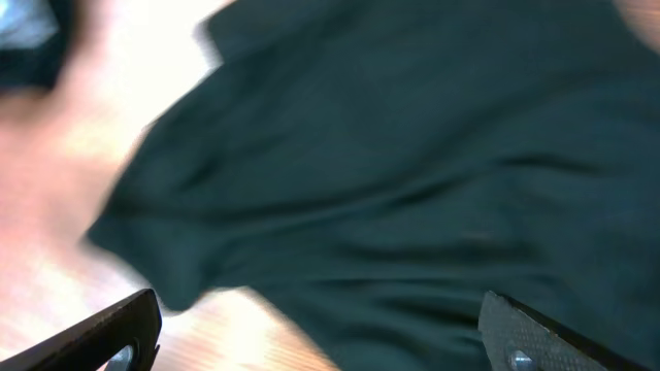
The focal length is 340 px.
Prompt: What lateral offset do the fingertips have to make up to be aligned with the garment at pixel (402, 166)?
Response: Maybe 2.5 inches right.

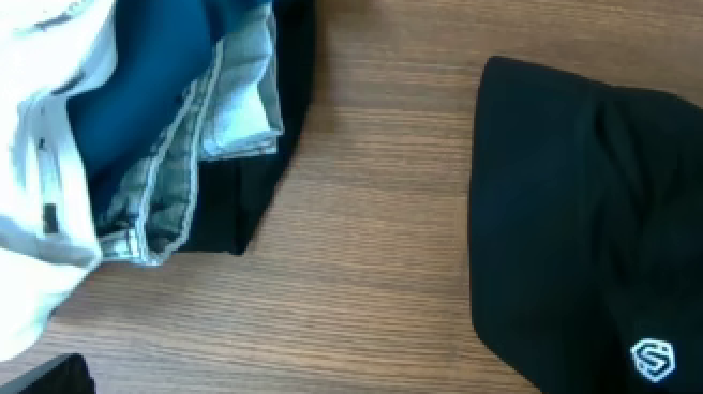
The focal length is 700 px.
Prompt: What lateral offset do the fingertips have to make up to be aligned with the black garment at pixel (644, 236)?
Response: Maybe 4.1 inches right.

